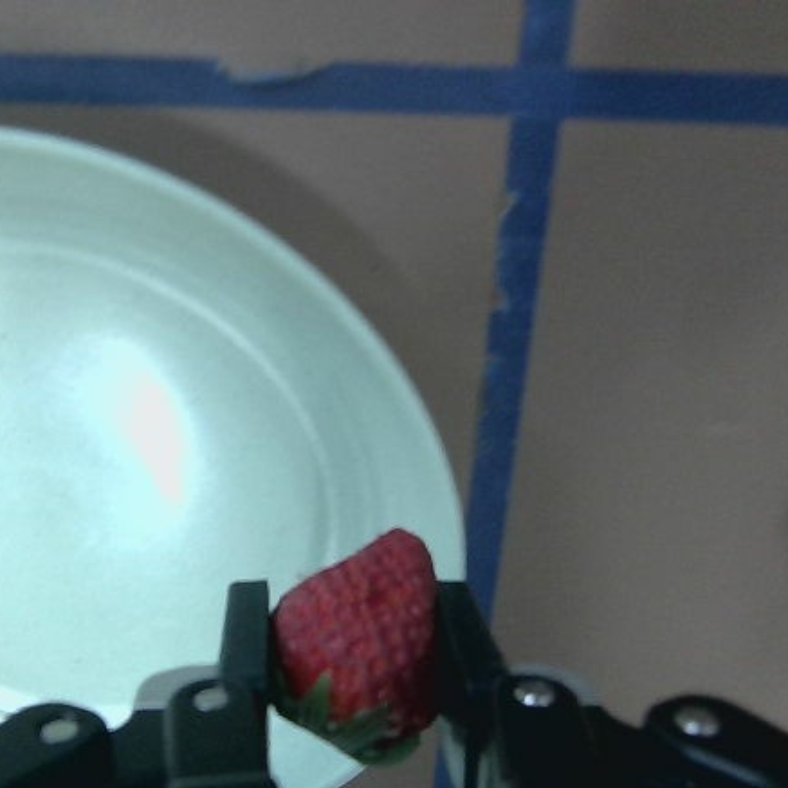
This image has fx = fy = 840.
Prompt: How far off is the red strawberry from the hand's fingertips? Answer in a sentence.
Response: Right now, the red strawberry is 2.6 cm from the gripper tips.

